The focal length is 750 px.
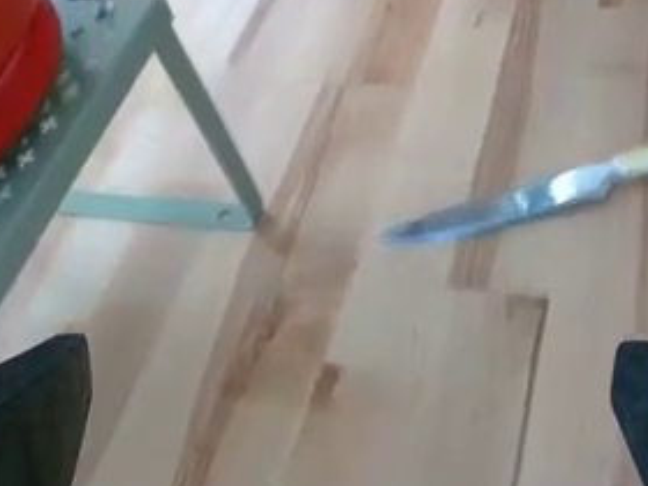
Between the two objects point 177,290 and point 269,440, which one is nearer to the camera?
point 269,440

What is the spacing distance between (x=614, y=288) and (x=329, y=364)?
12.0 cm

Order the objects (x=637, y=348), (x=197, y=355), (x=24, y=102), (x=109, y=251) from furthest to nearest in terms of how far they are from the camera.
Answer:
1. (x=109, y=251)
2. (x=197, y=355)
3. (x=24, y=102)
4. (x=637, y=348)

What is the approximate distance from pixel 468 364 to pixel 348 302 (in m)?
0.063

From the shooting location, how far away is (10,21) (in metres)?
0.217

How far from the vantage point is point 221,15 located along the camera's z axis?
510mm

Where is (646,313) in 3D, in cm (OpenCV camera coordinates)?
(12.4, 2.7, 29.4)

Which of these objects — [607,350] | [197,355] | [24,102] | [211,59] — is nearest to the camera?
[24,102]

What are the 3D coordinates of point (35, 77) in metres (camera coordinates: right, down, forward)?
(-0.094, -0.054, 0.239)

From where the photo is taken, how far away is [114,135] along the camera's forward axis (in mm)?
464

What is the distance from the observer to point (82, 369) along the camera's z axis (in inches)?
4.06

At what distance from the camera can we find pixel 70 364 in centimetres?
9.8

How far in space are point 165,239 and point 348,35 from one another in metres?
0.169

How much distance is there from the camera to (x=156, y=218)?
0.407 m

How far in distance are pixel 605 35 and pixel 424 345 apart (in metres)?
0.197

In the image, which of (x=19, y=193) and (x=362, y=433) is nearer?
(x=19, y=193)

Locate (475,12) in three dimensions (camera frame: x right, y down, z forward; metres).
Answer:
(0.086, -0.132, 0.432)

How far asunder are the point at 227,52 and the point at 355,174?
6.01 inches

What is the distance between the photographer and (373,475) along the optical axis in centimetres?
28.7

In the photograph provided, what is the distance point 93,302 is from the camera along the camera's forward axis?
1.264ft

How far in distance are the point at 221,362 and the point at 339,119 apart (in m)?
0.153

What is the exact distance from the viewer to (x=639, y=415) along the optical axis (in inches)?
4.06

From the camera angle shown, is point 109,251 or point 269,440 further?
point 109,251
